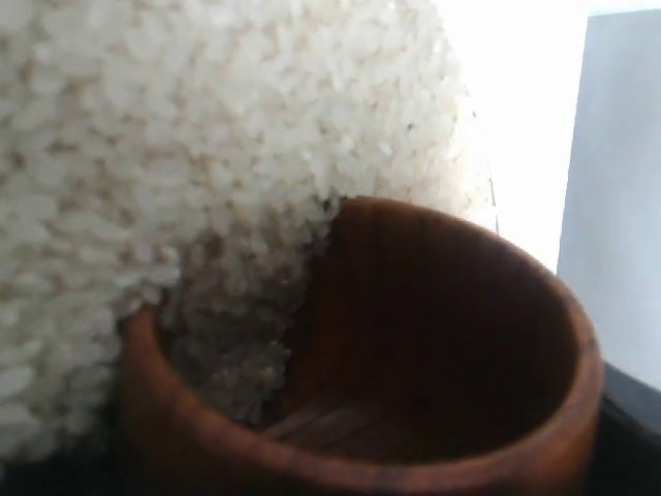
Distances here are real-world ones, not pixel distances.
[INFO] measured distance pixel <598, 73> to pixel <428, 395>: 36.3 cm.
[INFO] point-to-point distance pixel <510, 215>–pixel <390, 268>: 15.5 cm.
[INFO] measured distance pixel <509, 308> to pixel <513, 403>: 1.8 cm.
